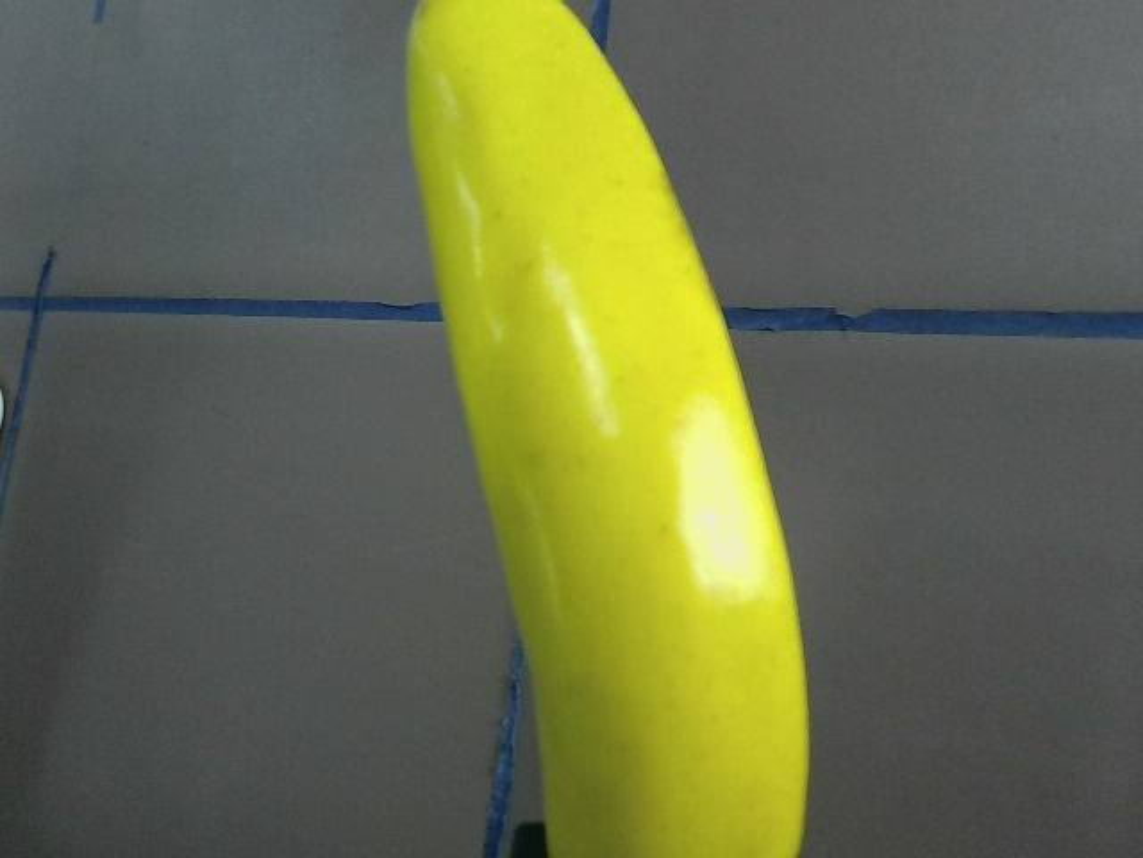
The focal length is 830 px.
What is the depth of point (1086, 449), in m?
0.303
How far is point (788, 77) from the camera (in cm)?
37.1
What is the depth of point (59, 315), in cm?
55.3
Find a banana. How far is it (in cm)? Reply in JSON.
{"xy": [625, 478], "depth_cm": 11.4}
